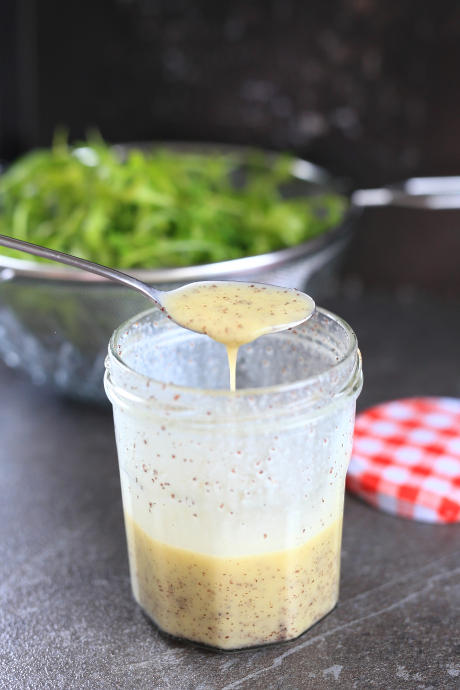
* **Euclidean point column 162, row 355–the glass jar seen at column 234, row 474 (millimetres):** 72
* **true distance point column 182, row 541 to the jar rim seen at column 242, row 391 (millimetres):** 59
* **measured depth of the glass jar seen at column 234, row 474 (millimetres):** 350
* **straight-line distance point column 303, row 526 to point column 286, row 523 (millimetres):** 8
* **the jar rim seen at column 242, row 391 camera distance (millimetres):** 340
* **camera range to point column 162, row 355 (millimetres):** 407
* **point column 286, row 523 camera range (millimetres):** 362
